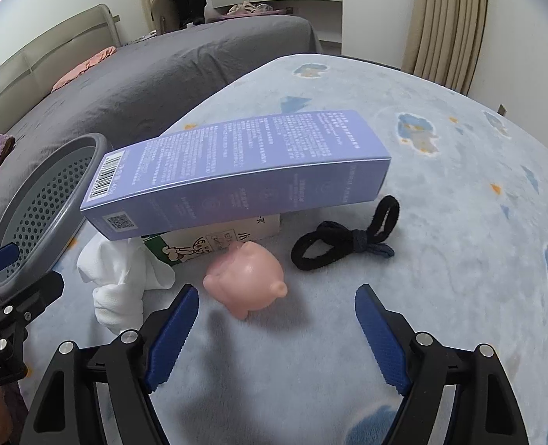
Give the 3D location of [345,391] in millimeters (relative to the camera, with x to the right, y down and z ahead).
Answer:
(36, 85, 96)

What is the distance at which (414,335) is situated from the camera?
0.071 metres

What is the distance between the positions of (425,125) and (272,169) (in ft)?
0.812

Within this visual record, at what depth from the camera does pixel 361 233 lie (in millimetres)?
136

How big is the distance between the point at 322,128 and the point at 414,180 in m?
0.119

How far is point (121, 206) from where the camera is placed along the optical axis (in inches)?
3.69

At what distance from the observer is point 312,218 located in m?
0.160

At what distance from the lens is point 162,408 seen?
0.301ft

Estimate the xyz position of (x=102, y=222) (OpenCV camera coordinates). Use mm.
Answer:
(-86, -1, 99)

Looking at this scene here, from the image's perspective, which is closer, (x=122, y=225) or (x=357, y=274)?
(x=122, y=225)

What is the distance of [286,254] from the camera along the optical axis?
0.146 m

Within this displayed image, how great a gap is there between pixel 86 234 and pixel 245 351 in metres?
0.173

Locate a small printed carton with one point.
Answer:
(211, 239)

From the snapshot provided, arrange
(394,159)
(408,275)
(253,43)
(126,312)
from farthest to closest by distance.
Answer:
(253,43) → (394,159) → (408,275) → (126,312)

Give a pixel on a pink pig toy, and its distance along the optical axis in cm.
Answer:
[246,281], 9.9 cm

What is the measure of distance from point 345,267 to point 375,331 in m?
0.054

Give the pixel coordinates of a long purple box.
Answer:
(236, 171)

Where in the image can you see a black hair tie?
(344, 233)

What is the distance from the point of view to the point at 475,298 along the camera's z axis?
0.112 meters

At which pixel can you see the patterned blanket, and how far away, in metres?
[470,184], 0.171 metres

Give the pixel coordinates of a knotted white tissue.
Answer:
(119,278)

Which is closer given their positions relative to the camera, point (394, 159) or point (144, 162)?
point (144, 162)

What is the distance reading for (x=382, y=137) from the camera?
213 mm
